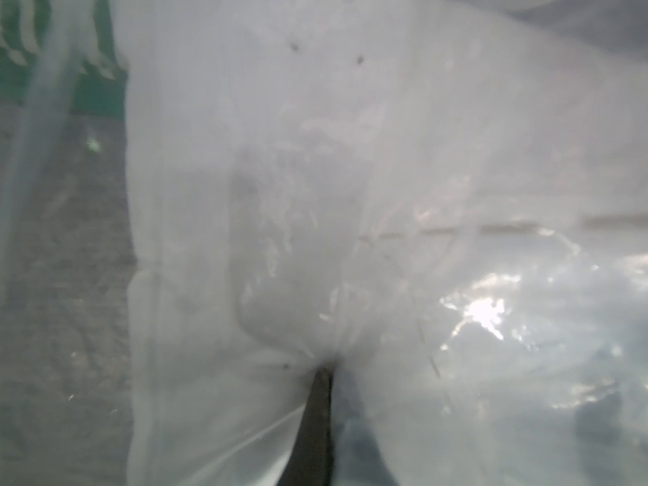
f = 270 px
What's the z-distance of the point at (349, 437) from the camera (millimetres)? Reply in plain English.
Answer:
About 66 mm from the camera.
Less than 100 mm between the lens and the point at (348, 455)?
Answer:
yes
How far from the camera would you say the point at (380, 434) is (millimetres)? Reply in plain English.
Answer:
Depth: 122 mm.
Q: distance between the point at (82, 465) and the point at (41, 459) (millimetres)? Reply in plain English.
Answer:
The distance is about 20 mm.
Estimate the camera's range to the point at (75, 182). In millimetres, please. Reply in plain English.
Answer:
Estimated at 122 mm.
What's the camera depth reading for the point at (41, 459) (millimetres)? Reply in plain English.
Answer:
138 mm, roughly.
